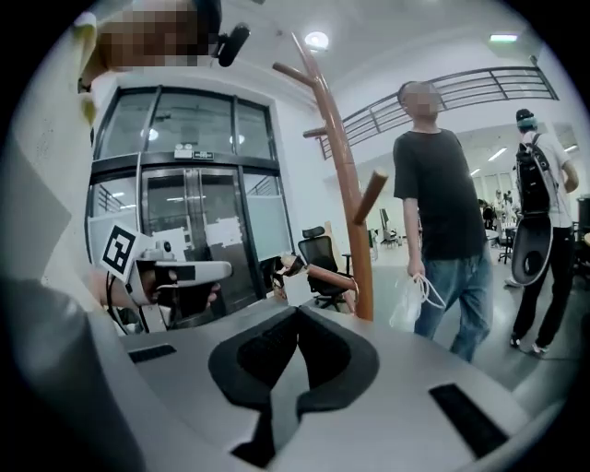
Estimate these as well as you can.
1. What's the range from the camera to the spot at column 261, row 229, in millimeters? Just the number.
2742
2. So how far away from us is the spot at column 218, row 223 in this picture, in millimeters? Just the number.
2149
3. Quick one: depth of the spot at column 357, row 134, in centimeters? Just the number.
292.2
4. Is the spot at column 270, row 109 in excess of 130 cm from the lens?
yep
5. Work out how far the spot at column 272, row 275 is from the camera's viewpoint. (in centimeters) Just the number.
266.6
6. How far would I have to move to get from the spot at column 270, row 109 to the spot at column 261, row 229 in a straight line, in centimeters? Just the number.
323.9
